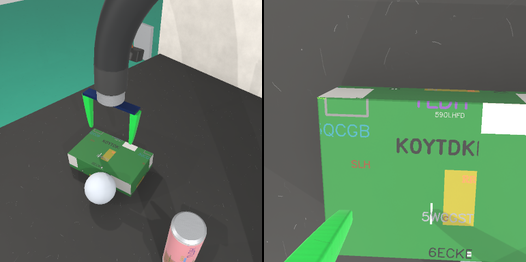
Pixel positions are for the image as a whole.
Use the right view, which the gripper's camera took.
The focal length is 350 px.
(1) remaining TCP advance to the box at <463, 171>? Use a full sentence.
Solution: To be level with the box at <463, 171>, the gripper must still advance 5.0 cm.
